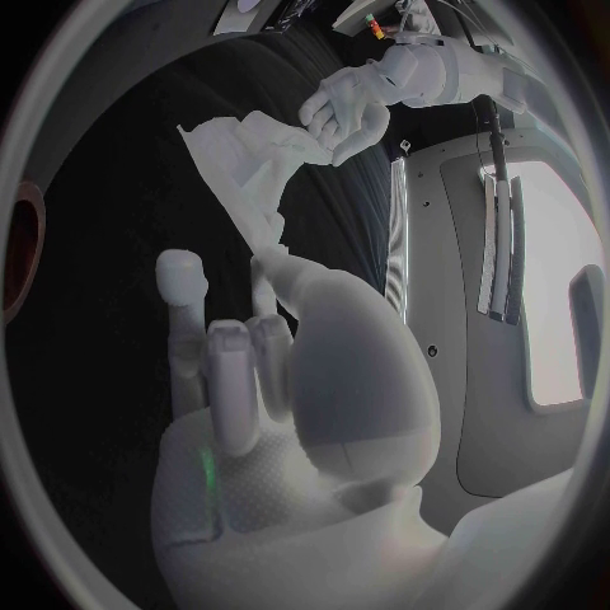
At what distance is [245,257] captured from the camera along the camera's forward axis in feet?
1.857
